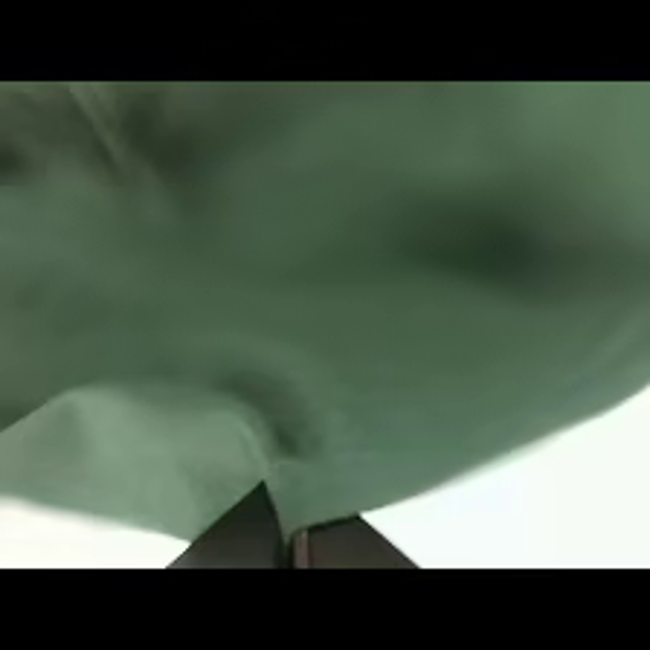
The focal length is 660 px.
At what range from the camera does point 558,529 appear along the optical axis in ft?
1.097

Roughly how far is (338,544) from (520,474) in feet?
0.749

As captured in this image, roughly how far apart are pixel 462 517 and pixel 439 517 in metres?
0.013

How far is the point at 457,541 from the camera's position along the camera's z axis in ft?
1.189

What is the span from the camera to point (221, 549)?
0.454 feet

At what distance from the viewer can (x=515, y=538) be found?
0.346 m

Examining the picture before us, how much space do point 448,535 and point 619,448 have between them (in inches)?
3.95

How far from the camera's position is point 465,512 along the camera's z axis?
14.11 inches

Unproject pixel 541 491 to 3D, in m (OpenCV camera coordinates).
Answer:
(0.131, 0.066, 0.337)

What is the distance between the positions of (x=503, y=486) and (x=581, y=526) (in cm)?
4.1

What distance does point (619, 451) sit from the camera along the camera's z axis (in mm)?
316

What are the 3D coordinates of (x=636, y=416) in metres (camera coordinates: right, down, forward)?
(0.164, 0.026, 0.309)

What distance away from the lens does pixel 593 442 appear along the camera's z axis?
1.054 ft

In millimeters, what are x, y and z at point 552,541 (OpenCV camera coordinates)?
(137, 91, 337)

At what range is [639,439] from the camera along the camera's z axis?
0.310m

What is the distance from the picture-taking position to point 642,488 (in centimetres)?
31.3
